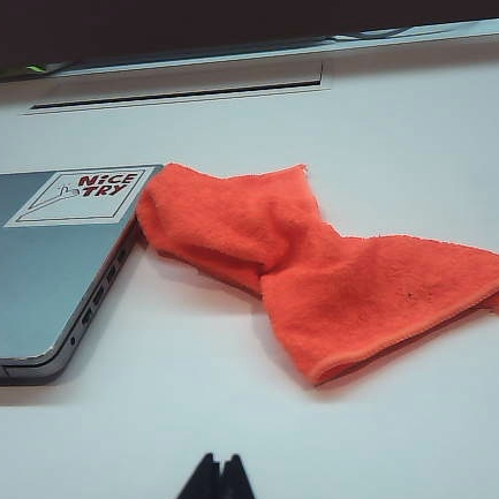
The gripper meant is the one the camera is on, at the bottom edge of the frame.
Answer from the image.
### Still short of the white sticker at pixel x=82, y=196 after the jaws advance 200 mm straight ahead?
Yes.

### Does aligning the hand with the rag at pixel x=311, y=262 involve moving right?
Yes.

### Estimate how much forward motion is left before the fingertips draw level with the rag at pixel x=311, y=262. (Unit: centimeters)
Approximately 19.4 cm.

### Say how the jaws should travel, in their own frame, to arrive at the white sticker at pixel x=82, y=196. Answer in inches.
5.8 in to the left, then 3.3 in down, then 12.5 in forward.

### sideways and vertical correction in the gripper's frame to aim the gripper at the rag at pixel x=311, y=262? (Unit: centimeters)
2.7 cm to the right, then 6.8 cm down.

